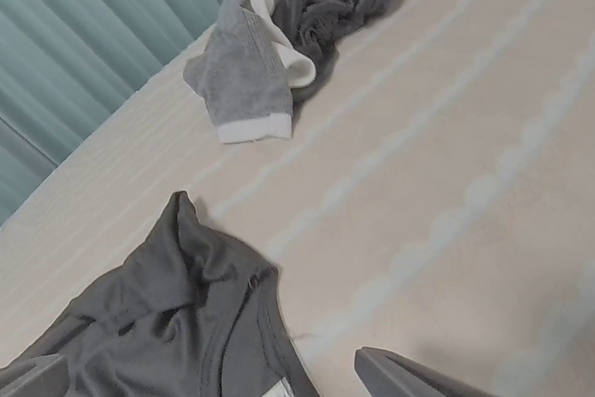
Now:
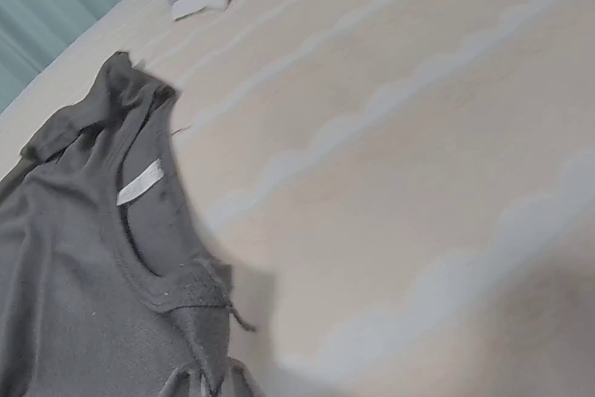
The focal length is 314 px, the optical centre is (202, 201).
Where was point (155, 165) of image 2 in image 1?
[284, 388]
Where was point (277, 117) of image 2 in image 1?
[439, 344]
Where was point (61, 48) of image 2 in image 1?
[76, 141]
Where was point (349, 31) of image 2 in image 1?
[485, 211]
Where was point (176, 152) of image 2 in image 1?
[309, 372]
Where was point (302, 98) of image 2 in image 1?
[461, 317]
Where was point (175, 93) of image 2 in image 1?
[273, 270]
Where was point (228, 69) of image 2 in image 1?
[340, 248]
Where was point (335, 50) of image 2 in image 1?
[479, 243]
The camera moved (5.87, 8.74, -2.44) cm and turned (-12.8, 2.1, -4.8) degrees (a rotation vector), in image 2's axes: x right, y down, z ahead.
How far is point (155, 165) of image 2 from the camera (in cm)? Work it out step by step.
Same point in image 1: (284, 388)
Lens distortion: too large to triangulate
Estimated depth ~ 19.2 cm
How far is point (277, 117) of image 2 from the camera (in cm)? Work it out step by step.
Same point in image 1: (439, 344)
Lens distortion: too large to triangulate
Estimated depth ~ 15.2 cm
